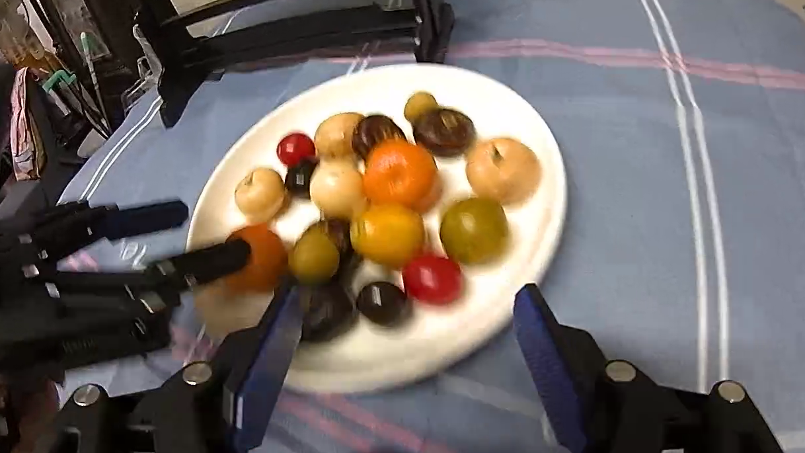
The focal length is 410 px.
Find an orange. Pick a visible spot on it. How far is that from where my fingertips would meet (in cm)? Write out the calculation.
Where the fingertips would meet: at (413, 300), depth ≈ 12.9 cm
Orange: at (402, 170), depth ≈ 23.7 cm
Ahead = object depth − fingertip depth = 23.7 − 12.9 = 10.8 cm
Right of the fingertips ≈ -0.6 cm
Down from the fingertips ≈ -4.7 cm
Straight-line distance = √(ahead² + right² + down²) = √(10.8² + (-0.6)² + (-4.7)²) = 11.8 cm
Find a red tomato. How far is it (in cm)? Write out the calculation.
Pixel: (431, 277)
Edge pixels: (402, 274), (462, 284)
Size in pixels = √((462 − 402)² + (284 − 274)²) = 61 px
True size ≈ 3.2 cm
Distance from the camera = focal length × true size ÷ size in pixels = 410 × 3.2 ÷ 61 = 21.5 cm
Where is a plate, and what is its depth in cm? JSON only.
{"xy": [369, 358], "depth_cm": 20.2}
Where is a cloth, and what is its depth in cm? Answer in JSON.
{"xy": [739, 235], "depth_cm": 18.3}
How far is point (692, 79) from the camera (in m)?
0.263
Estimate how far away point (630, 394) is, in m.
0.066
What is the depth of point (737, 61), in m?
0.262
